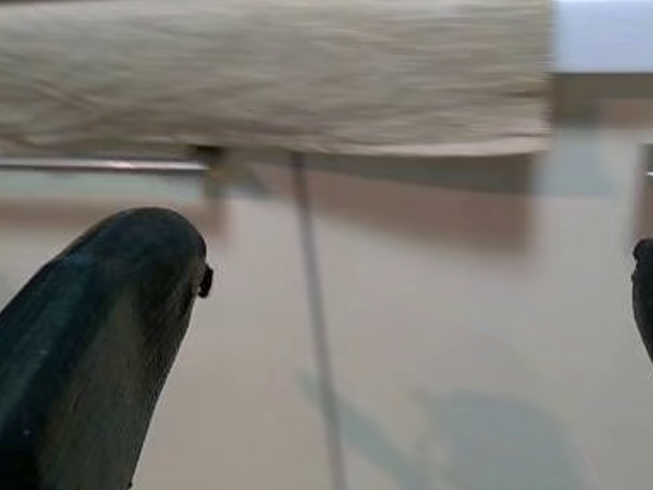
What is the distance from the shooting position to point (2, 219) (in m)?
0.475

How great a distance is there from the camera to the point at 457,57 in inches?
12.56

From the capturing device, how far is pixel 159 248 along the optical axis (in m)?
0.089

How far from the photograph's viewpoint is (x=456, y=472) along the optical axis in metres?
0.527

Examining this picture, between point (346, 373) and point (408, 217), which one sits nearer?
point (408, 217)

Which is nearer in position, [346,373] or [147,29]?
[147,29]

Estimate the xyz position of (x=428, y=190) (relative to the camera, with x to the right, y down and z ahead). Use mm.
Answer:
(59, -32, 393)

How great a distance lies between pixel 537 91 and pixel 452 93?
41mm

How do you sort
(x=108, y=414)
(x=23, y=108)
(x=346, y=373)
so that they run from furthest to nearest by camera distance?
(x=346, y=373), (x=23, y=108), (x=108, y=414)

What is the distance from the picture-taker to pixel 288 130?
358 mm

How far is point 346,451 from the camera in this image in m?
0.539

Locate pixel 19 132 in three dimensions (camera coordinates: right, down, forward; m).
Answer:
(-0.181, -0.067, 0.411)

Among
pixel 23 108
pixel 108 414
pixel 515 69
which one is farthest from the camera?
pixel 23 108

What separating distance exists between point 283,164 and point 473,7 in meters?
0.149

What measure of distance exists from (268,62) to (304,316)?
0.191 metres

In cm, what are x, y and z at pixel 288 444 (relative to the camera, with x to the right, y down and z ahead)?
(-2.8, 15.3, 54.8)

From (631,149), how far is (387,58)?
5.46 inches

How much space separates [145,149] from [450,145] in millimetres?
177

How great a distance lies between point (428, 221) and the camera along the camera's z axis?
40.6 cm

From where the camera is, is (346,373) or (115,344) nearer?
(115,344)

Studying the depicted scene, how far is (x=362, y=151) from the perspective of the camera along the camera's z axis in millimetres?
357

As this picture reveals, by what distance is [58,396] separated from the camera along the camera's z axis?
0.211ft

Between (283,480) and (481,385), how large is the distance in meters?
0.196
